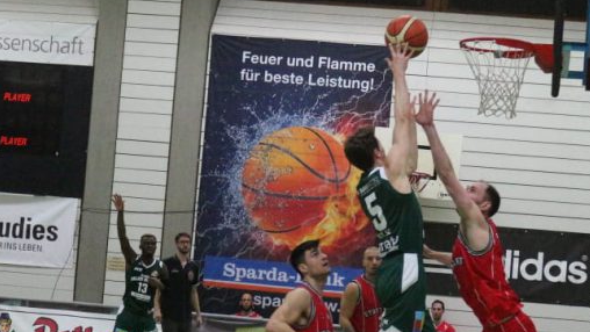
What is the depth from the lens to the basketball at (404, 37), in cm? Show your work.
Edges: (385, 36), (429, 36)
Actual size parallel to the image plane: about 28.7 cm
Apparent size = 429 - 385 = 44 px
Focal length: about 1120 px
Distance from the camera = focal length * actual size / apparent size = 1120 * 28.7 / 44 = 730.5 cm
